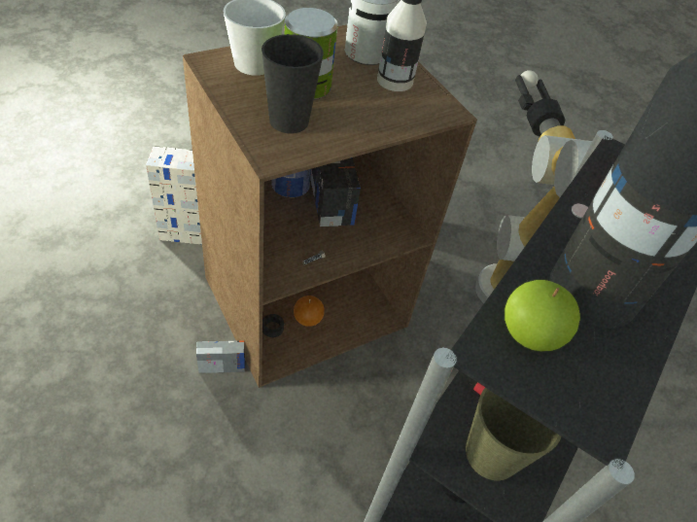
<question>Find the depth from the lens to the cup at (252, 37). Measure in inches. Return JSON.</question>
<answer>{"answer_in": 34.1}</answer>
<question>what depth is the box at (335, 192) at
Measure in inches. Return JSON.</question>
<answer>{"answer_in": 41.6}</answer>
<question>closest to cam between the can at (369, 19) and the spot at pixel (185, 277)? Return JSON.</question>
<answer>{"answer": "can at (369, 19)"}</answer>
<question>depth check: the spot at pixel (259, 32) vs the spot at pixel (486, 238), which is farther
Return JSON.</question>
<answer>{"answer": "spot at pixel (486, 238)"}</answer>
